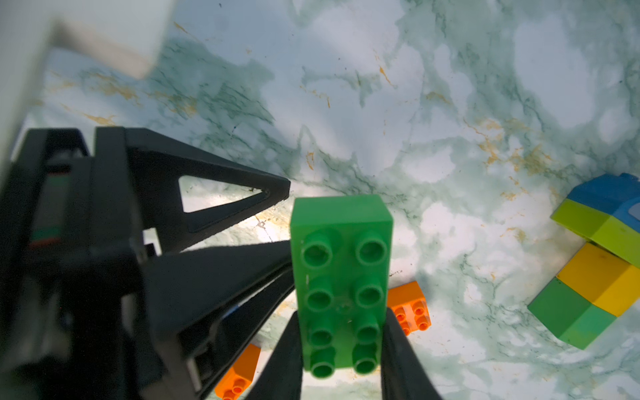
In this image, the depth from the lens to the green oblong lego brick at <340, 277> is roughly 7.4 cm.
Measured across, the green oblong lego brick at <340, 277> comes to 3.1 cm.
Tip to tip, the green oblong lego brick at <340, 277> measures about 6.3 cm.
